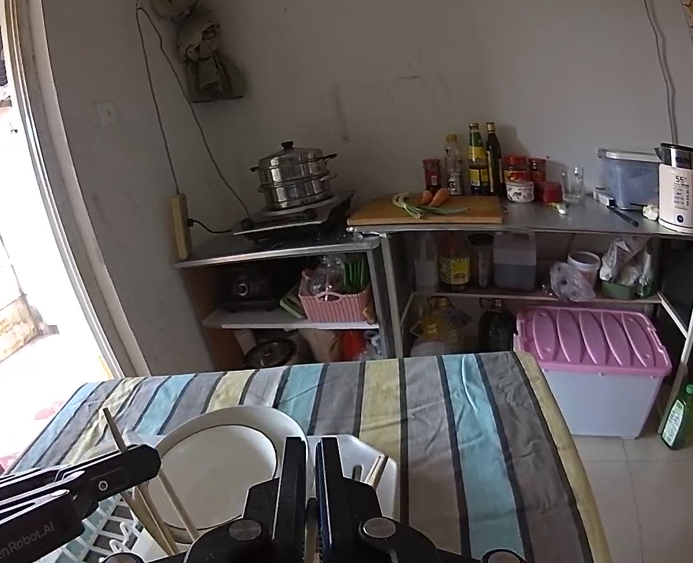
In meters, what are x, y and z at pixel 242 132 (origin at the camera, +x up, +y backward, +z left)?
(0.647, -1.578, 0.422)

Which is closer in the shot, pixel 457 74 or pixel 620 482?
pixel 620 482

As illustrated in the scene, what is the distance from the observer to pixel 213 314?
1.48 m

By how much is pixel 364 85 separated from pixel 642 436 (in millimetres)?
1605

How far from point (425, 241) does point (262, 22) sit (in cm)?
110.6

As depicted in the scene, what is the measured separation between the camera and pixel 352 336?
1505 mm

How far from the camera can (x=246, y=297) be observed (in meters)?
1.44

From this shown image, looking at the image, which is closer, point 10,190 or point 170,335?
point 170,335

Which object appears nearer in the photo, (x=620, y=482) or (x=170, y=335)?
(x=620, y=482)

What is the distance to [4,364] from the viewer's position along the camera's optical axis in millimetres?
2572

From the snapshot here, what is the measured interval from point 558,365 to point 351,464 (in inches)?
36.50

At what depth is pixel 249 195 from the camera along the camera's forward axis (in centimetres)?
167.8

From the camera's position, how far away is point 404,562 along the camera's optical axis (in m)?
0.06

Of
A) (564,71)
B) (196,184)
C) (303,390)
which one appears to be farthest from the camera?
(196,184)

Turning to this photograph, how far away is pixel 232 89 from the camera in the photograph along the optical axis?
1477mm

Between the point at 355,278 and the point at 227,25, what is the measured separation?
121.4 centimetres

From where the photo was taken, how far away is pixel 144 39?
1159 mm

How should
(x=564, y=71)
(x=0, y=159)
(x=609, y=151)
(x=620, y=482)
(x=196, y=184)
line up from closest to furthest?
(x=620, y=482)
(x=609, y=151)
(x=564, y=71)
(x=196, y=184)
(x=0, y=159)

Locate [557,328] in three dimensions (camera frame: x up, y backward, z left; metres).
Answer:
(-0.131, -1.209, -0.716)

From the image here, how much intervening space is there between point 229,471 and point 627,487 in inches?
47.83

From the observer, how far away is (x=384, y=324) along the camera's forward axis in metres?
1.24

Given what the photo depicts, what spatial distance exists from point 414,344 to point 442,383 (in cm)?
95.6

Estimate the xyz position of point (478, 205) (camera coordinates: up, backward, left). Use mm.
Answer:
(236, -1140, -395)
